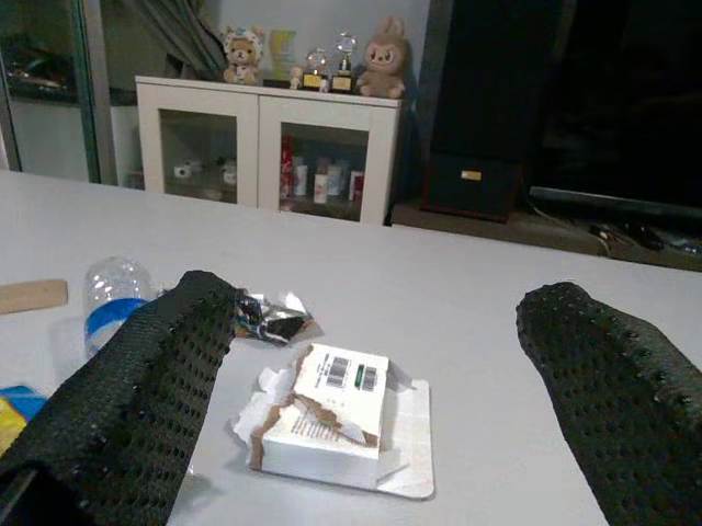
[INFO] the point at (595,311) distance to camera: 7.9 centimeters.
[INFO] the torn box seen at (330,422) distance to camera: 24.9 centimeters.
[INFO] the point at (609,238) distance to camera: 102.5 centimeters.
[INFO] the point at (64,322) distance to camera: 35.9 centimeters.
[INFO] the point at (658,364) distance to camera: 6.5 centimeters.
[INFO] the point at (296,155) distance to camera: 116.2 centimeters.
